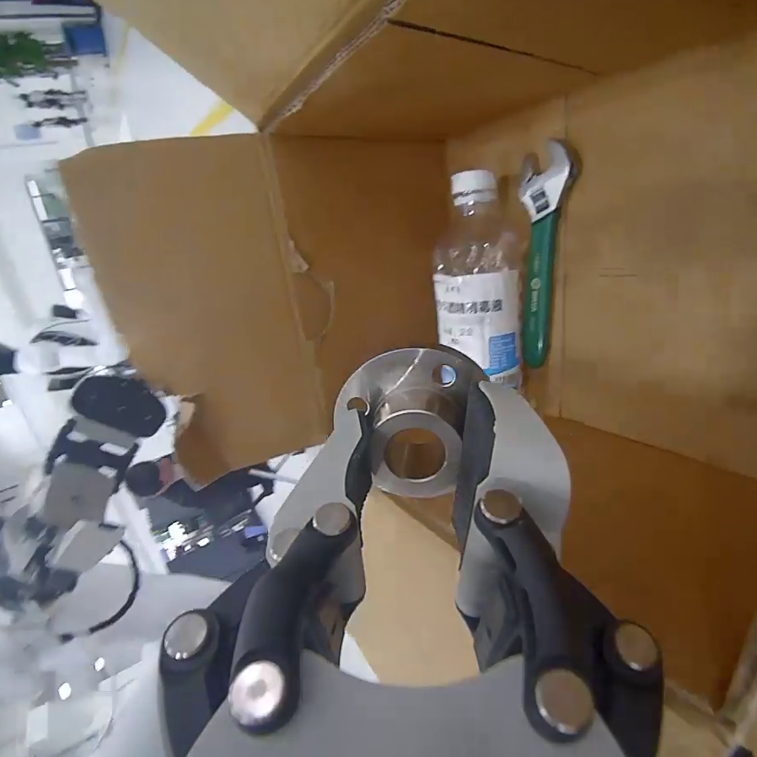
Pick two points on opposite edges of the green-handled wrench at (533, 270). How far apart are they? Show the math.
Actual size ≈ 13.4 cm
Edges: (522, 341), (555, 140)
Size in the image = sqrt((555 - 522)^2 + (341 - 140)^2) = 204 px
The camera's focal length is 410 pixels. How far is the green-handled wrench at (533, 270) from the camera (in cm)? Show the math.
Depth = focal length * actual size / size in the image = 410 * 13.4 / 204 = 26.9 cm
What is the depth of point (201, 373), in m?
0.285
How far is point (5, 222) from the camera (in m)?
4.758
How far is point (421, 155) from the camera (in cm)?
31.6
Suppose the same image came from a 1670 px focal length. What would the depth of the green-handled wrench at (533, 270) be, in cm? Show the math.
Depth = focal length * actual size / size in the image = 1670 * 13.4 / 204 = 109.7 cm
